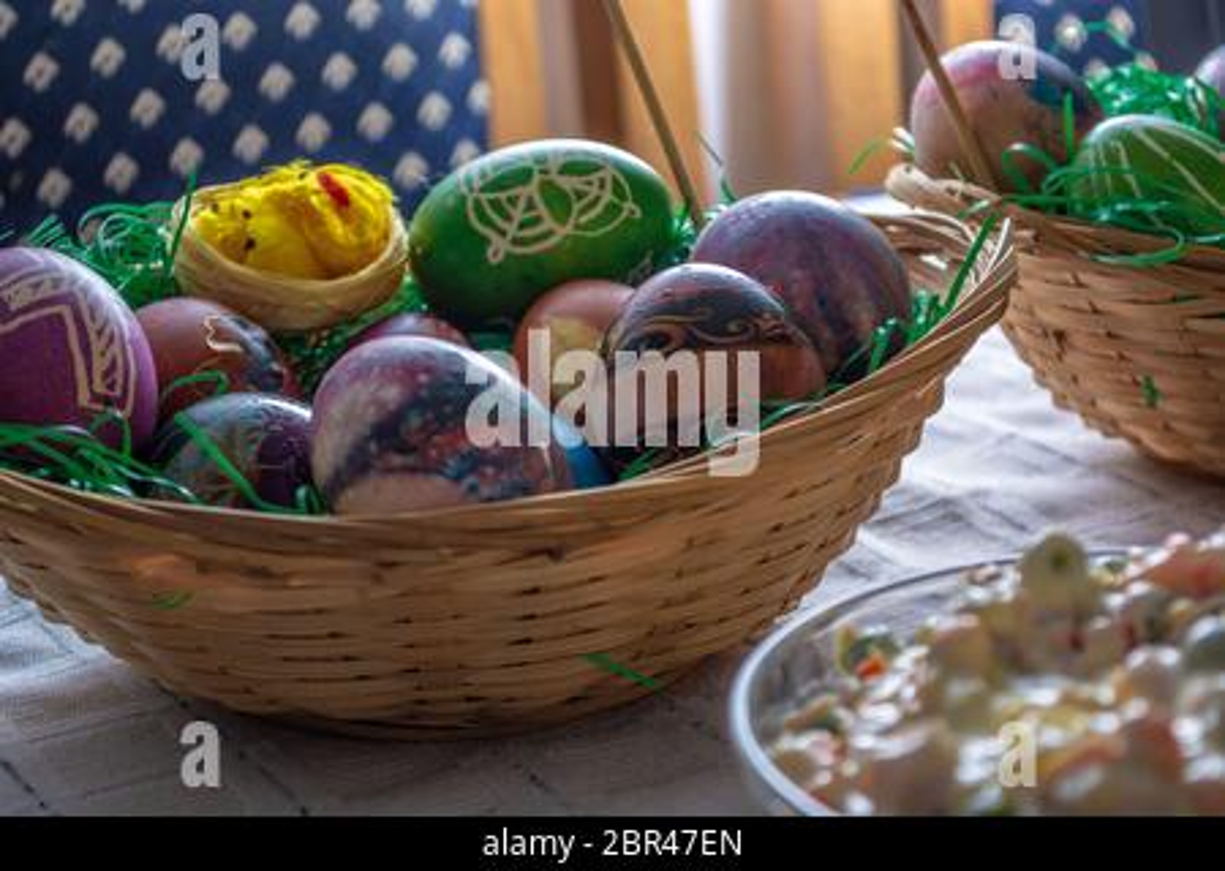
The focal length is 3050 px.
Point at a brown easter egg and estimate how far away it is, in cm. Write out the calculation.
Location: (564, 330)
Edge pixels: (521, 376), (611, 281)
Span in pixels = √((611 − 521)² + (376 − 281)²) = 131 px
Real span ≈ 2.9 cm
Depth = focal length × real span ÷ span in pixels = 3050 × 2.9 ÷ 131 = 67.5 cm
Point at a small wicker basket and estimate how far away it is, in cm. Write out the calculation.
Location: (281, 289)
Edge pixels: (175, 265), (393, 292)
Span in pixels = √((393 − 175)² + (292 − 265)²) = 220 px
Real span ≈ 5.2 cm
Depth = focal length × real span ÷ span in pixels = 3050 × 5.2 ÷ 220 = 72.1 cm
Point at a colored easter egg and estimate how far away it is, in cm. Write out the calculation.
Location: (537, 227)
Edge pixels: (412, 265), (665, 189)
Span in pixels = √((665 − 412)² + (265 − 189)²) = 264 px
Real span ≈ 6.2 cm
Depth = focal length × real span ÷ span in pixels = 3050 × 6.2 ÷ 264 = 71.6 cm
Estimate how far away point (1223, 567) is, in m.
0.54
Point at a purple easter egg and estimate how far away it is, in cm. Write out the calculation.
Location: (428, 431)
Edge pixels: (317, 420), (564, 453)
Span in pixels = √((564 − 317)² + (453 − 420)²) = 249 px
Real span ≈ 4.9 cm
Depth = focal length × real span ÷ span in pixels = 3050 × 4.9 ÷ 249 = 60.0 cm
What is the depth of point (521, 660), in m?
0.60
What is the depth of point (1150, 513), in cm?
71.8
